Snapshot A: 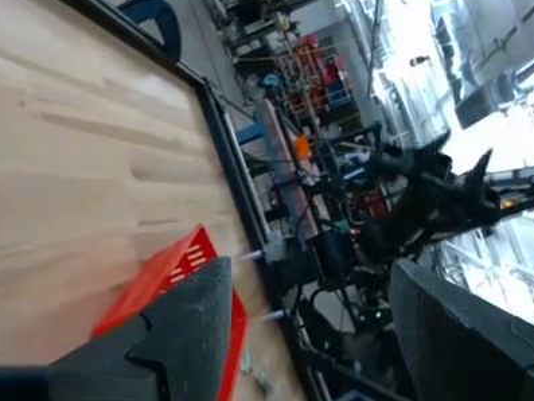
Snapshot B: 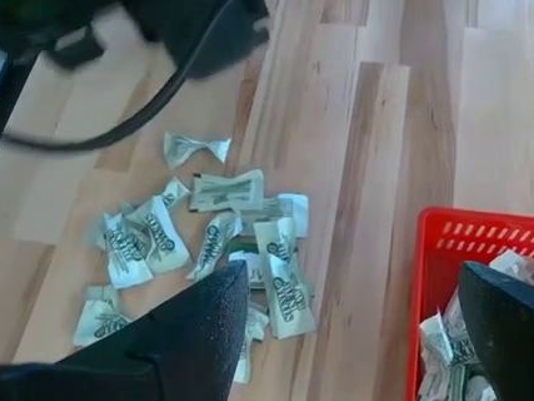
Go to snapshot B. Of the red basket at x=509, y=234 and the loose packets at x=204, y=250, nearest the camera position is the red basket.
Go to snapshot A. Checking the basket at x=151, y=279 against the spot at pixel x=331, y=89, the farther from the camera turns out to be the spot at pixel x=331, y=89.
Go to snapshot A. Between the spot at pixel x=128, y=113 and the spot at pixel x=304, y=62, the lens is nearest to the spot at pixel x=128, y=113.
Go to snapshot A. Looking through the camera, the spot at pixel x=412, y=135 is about 4.18 m away.
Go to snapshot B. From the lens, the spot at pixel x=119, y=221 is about 0.32 m away.
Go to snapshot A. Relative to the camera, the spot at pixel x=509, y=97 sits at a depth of 3.50 m.
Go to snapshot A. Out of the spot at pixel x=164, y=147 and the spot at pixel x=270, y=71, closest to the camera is the spot at pixel x=164, y=147.
